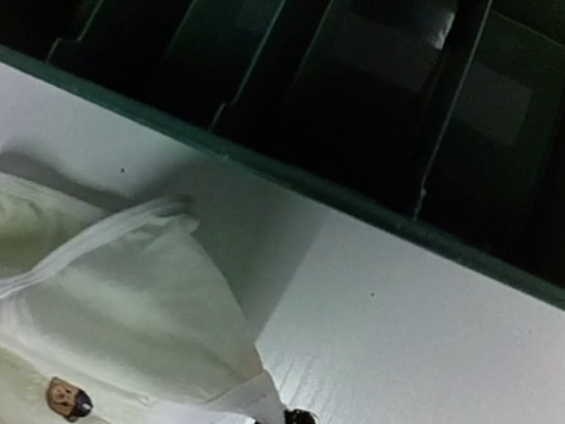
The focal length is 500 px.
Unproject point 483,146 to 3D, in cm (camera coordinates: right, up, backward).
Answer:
(8.6, 2.7, -19.9)

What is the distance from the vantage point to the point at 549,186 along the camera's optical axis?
0.185 metres

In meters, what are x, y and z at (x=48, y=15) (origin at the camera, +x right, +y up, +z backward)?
(-0.105, 0.086, -0.191)

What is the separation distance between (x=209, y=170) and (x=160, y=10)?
7.1 centimetres

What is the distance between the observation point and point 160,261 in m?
0.193

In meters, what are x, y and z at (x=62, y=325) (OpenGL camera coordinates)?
(-0.088, -0.046, -0.182)

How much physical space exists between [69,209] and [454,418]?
19.0 cm

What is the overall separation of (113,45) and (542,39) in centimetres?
18.6

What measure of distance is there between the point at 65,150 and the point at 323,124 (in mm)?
121

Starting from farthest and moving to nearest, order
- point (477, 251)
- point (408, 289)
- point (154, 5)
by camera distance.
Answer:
point (408, 289) → point (154, 5) → point (477, 251)

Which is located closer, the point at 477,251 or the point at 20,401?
the point at 477,251

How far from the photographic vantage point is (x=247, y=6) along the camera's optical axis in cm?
21.1

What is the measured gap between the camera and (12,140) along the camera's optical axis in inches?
8.73

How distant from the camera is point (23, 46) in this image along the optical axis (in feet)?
0.577

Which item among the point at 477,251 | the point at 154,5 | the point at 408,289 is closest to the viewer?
the point at 477,251

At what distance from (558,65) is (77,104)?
22.7 cm

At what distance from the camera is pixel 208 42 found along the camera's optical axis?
8.30 inches

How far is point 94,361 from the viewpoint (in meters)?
0.181

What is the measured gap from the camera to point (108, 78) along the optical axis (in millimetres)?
175

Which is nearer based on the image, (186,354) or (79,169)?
(186,354)

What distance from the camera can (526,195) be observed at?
0.196 m

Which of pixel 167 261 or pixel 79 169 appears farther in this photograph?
pixel 79 169

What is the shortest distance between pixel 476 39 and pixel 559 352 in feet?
0.470
